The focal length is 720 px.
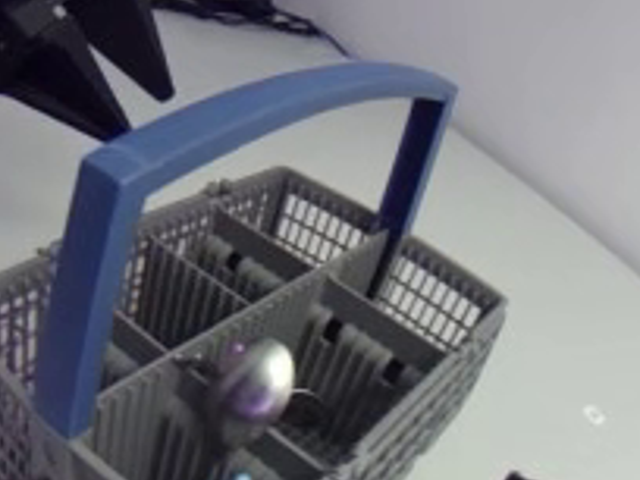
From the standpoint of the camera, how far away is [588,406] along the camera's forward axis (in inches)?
19.66

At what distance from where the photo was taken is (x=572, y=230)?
768 millimetres

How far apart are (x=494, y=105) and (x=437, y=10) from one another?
166mm

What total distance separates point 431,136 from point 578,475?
0.252 m

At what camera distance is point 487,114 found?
89.8cm

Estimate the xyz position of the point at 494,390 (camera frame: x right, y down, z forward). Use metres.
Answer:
(0.123, 0.104, 0.485)

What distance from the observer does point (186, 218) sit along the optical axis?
1.156 ft

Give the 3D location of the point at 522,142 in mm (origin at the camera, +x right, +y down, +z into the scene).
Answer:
(251, -124, 860)

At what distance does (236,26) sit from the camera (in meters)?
1.077

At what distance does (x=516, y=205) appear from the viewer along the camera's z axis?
2.546 feet

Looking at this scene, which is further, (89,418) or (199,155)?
(89,418)

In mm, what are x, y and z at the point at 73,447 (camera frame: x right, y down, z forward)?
(-76, 63, 204)

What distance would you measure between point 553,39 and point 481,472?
576 millimetres

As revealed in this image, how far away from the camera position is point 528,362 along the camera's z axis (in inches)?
20.66

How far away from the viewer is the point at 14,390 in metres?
0.221

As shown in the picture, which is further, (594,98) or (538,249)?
(594,98)

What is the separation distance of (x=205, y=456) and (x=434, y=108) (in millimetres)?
188

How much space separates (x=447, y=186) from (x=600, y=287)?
0.645 feet

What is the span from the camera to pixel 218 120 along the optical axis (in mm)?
193

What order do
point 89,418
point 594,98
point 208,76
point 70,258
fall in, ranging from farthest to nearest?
1. point 208,76
2. point 594,98
3. point 89,418
4. point 70,258

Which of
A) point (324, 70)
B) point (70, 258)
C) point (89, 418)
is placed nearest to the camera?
point (70, 258)

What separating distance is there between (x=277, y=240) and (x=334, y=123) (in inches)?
18.51

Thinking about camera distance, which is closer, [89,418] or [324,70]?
[89,418]
